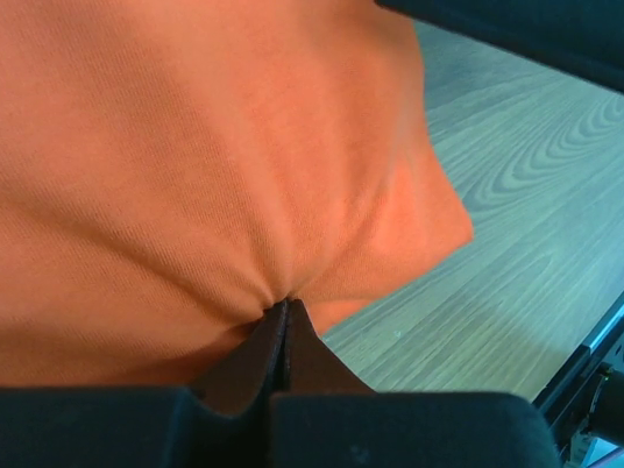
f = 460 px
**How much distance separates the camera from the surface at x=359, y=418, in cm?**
3.1

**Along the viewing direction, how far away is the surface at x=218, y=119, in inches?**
4.3

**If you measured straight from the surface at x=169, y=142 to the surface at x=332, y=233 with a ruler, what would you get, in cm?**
5.3

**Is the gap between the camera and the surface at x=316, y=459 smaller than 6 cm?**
yep

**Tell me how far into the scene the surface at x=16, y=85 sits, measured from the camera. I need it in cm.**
8.7

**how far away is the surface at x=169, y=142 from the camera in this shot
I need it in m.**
0.104

